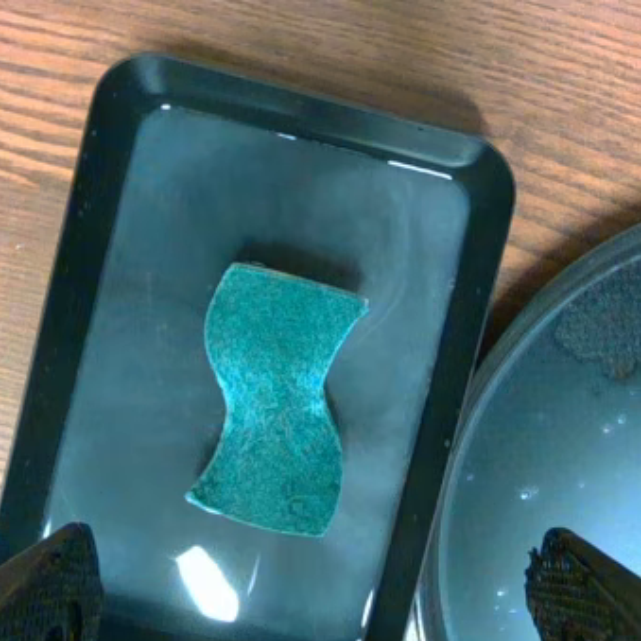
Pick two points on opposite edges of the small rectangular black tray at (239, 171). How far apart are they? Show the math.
Actual span ~ 19.3 cm
Opposite edges: (37, 342), (449, 447)
Apparent span = sqrt((449 - 37)**2 + (447 - 342)**2) = 425 px
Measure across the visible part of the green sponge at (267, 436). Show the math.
Actual span ~ 11.2 cm
Opposite edges: (255, 524), (291, 276)
Apparent span = sqrt((291 - 255)**2 + (524 - 276)**2) = 251 px
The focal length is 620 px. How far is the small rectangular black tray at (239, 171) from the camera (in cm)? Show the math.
Depth = focal length * actual span / apparent span = 620 * 19.3 / 425 = 28.2 cm
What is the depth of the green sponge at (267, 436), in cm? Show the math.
Depth = focal length * actual span / apparent span = 620 * 11.2 / 251 = 27.7 cm
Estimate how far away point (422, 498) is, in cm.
29.8
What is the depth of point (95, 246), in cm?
29.1
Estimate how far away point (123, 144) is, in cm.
29.3
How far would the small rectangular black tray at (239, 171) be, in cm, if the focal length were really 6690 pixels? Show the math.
Depth = focal length * actual span / apparent span = 6690 * 19.3 / 425 = 303.8 cm
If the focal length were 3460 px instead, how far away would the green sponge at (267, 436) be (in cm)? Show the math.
Depth = focal length * actual span / apparent span = 3460 * 11.2 / 251 = 154.4 cm
